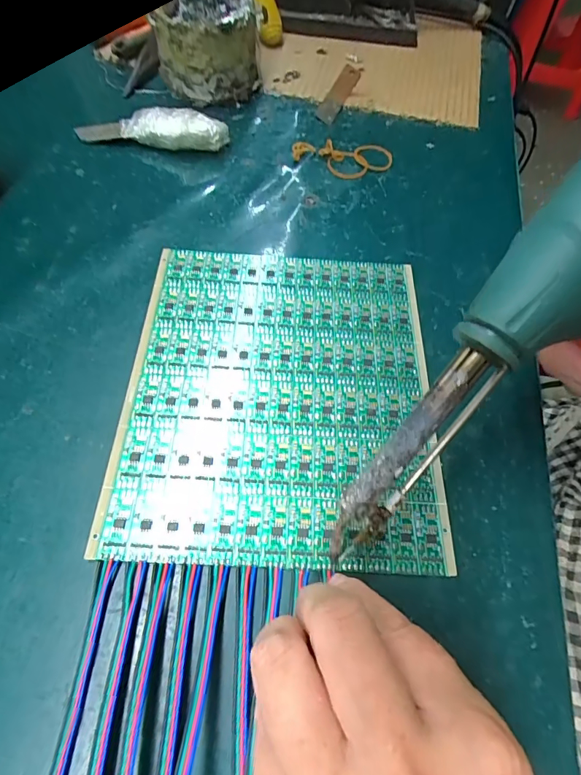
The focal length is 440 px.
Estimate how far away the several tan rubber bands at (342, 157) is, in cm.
34.6
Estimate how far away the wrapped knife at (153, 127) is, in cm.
33.6
